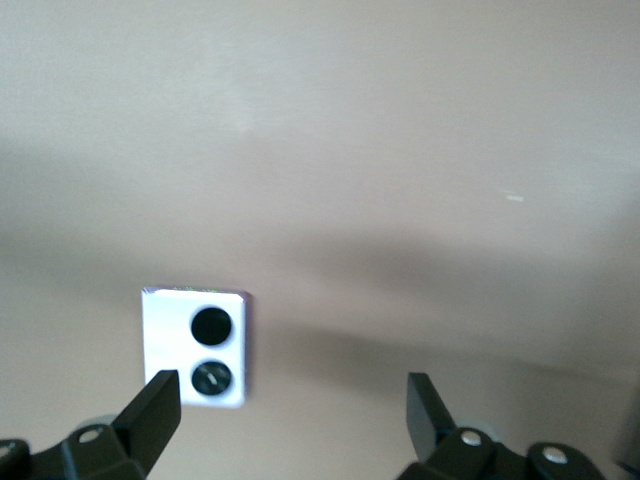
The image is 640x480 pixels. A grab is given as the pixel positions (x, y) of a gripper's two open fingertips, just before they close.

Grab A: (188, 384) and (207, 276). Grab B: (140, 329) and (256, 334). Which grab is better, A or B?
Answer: B

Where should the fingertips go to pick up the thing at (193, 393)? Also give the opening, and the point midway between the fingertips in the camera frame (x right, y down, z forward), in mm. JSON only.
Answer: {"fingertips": [[140, 341], [256, 348]], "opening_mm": 90, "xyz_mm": [-94, 78, 293]}

